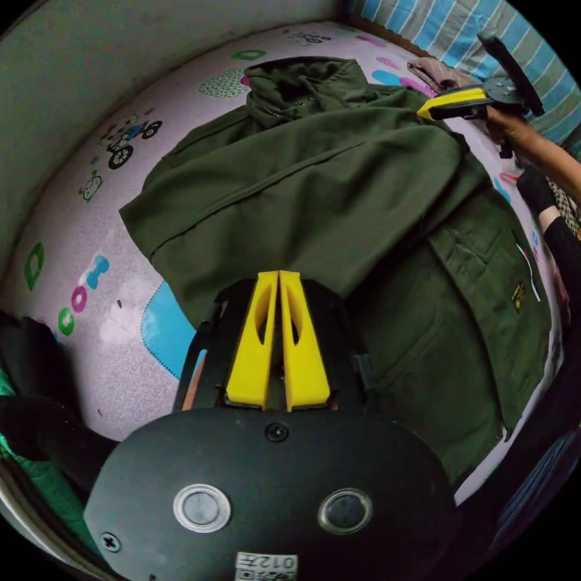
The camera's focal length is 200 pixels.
- Please compute the straight-line distance between point column 238, row 173 and point column 257, row 162. Give it in inches. No need to be exact. Leave out the unit.
= 1
- camera to point column 139, row 371 distance pls
Give it in inches. No need to be exact. Leave out the unit.
= 8
- What's the spatial distance between point column 386, row 324 and point column 139, row 371? Give it in inches. No need to be exact. Leave out the unit.
= 12
- Please tell me the depth of point column 238, row 173 as seen from the camera. Give it in inches. No need to be exact. Leave out the unit.
= 8
